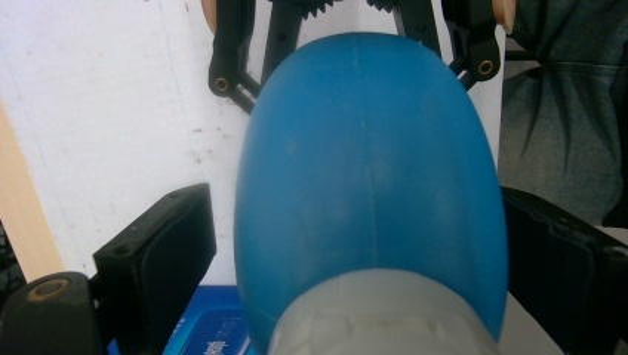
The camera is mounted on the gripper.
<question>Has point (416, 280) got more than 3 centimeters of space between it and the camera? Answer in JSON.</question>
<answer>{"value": true}</answer>
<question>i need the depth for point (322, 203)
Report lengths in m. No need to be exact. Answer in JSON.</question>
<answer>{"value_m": 0.06}</answer>
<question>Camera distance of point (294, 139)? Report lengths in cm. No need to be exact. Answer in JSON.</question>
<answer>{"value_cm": 6}</answer>
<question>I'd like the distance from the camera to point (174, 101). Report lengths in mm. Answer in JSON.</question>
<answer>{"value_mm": 319}</answer>
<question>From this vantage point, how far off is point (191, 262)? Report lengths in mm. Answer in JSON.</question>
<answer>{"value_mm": 86}</answer>
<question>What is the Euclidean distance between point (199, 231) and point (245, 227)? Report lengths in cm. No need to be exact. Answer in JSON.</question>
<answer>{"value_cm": 3}</answer>
